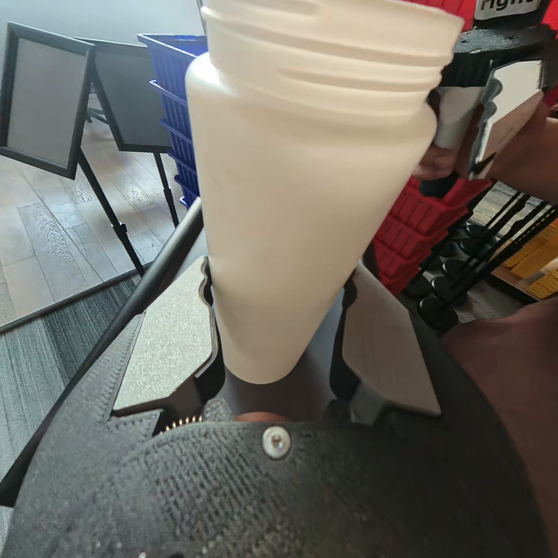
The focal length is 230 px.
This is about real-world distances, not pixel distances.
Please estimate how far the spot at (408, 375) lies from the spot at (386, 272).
about 779 mm
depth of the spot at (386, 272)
about 775 mm
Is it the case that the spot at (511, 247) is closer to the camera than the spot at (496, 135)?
no
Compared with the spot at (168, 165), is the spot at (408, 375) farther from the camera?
no
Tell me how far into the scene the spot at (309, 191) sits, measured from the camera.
about 61 mm
